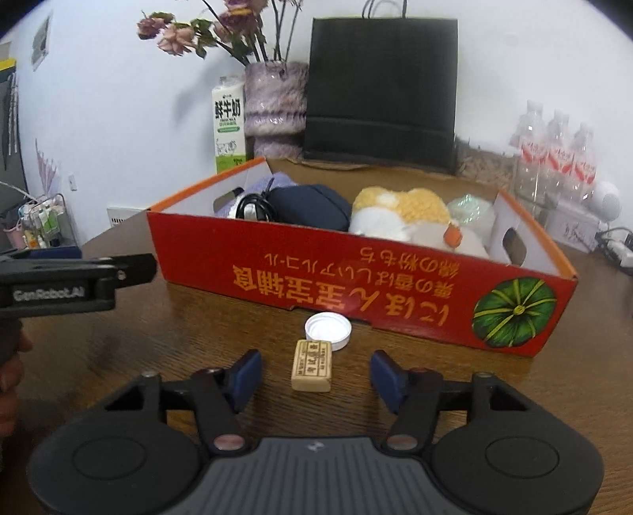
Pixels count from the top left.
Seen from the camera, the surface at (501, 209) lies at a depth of 29.6 centimeters.
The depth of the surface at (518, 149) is 36.3 centimeters.
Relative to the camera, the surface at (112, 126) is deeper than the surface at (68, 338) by 59.6 centimeters.
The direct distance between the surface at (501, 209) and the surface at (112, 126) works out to 120.9 centimeters.
